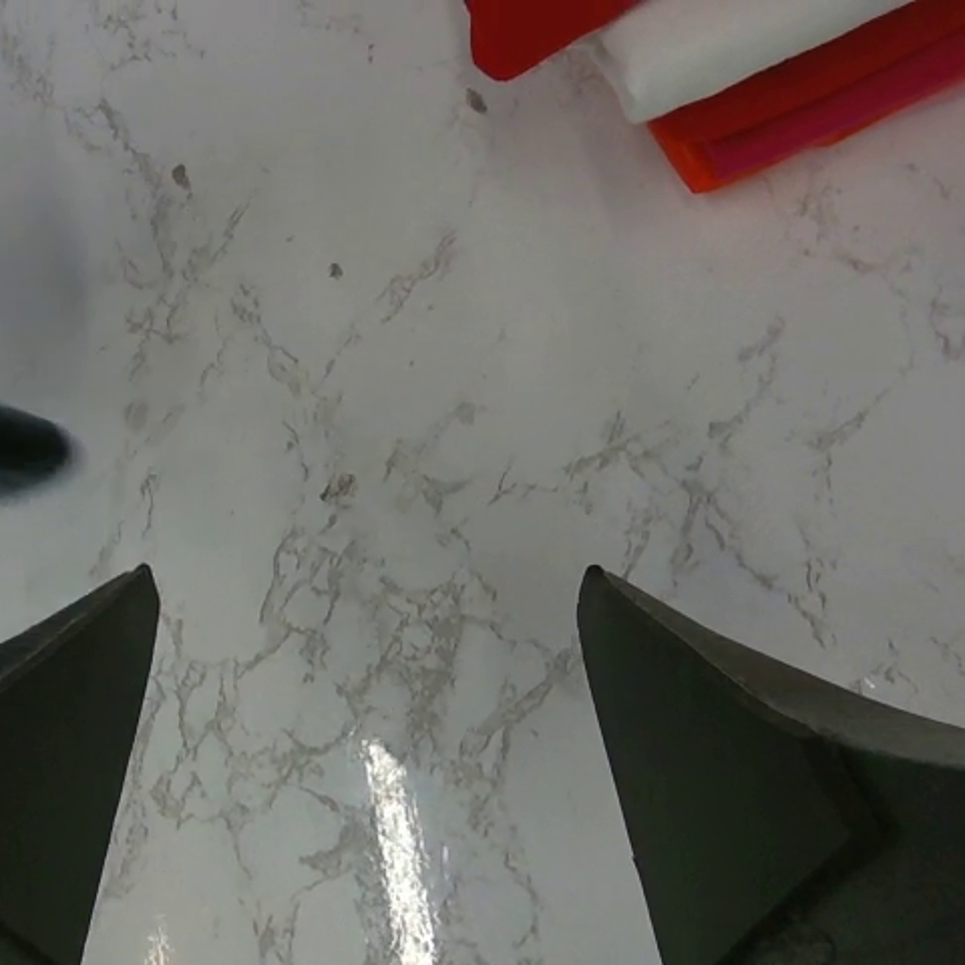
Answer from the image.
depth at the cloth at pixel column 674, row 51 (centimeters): 16.8
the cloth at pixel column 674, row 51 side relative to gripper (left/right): right
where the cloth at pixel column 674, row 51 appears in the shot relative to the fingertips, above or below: above
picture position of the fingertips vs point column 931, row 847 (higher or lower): higher
